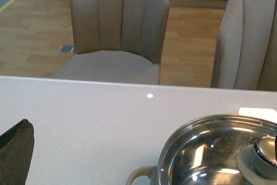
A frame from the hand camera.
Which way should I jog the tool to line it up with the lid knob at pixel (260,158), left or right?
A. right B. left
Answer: A. right
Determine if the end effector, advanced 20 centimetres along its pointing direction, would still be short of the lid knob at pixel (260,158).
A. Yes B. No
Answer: B. No
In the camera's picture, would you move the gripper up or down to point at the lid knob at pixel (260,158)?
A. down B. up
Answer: A. down
